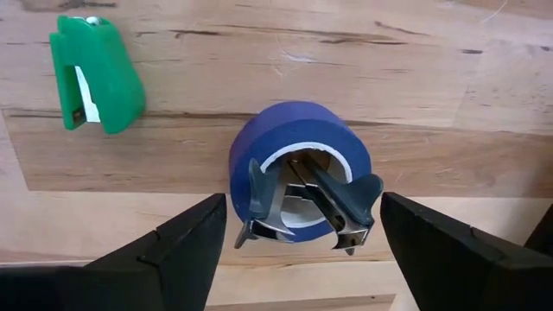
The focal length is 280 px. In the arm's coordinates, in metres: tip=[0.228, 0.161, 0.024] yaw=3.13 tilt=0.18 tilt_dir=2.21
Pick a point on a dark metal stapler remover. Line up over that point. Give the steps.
Dark metal stapler remover: pixel (311, 200)
Where the gripper would land: (309, 201)
Error right in the picture ~ 0.001 m
Error up in the picture ~ -0.002 m
Picture right, in the arm's axes = (cos(yaw), sin(yaw)) = (cos(3.13), sin(3.13)) = (-1.000, 0.012)
Picture up, in the arm's axes = (-sin(yaw), cos(yaw)) = (-0.012, -1.000)
Move = error right * picture right + error up * picture up = 0.001 * (-1.000, 0.012) + (-0.002) * (-0.012, -1.000) = (-0.001, 0.002) m
Target = tip + move = (0.228, 0.161) + (-0.001, 0.002) = (0.227, 0.163) m
Distance to move = sqrt((-0.001)**2 + 0.002**2) = 0.002 m
Already lined up (within 0.02 m)? 0.002 < 0.02, so yes
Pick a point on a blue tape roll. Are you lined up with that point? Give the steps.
Blue tape roll: pixel (300, 164)
Where the gripper would land: (309, 201)
Error right in the picture ~ -0.002 m
Error up in the picture ~ 0.009 m
Picture right, in the arm's axes = (cos(yaw), sin(yaw)) = (cos(3.13), sin(3.13)) = (-1.000, 0.012)
Picture up, in the arm's axes = (-sin(yaw), cos(yaw)) = (-0.012, -1.000)
Move = error right * picture right + error up * picture up = -0.002 * (-1.000, 0.012) + 0.009 * (-0.012, -1.000) = (0.002, -0.009) m
Target = tip + move = (0.228, 0.161) + (0.002, -0.009) = (0.230, 0.152) m
Distance to move = sqrt(0.002**2 + (-0.009)**2) = 0.009 m
Lined up (within 0.02 m)? 0.009 < 0.02, so yes
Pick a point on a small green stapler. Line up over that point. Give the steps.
Small green stapler: pixel (91, 72)
Where the gripper would land: (309, 201)
Error right in the picture ~ -0.075 m
Error up in the picture ~ 0.048 m
Picture right, in the arm's axes = (cos(yaw), sin(yaw)) = (cos(3.13), sin(3.13)) = (-1.000, 0.012)
Picture up, in the arm's axes = (-sin(yaw), cos(yaw)) = (-0.012, -1.000)
Move = error right * picture right + error up * picture up = -0.075 * (-1.000, 0.012) + 0.048 * (-0.012, -1.000) = (0.074, -0.049) m
Target = tip + move = (0.228, 0.161) + (0.074, -0.049) = (0.302, 0.112) m
Distance to move = sqrt(0.074**2 + (-0.049)**2) = 0.089 m
Already lined up (within 0.02 m)? 0.089 >= 0.02, so no
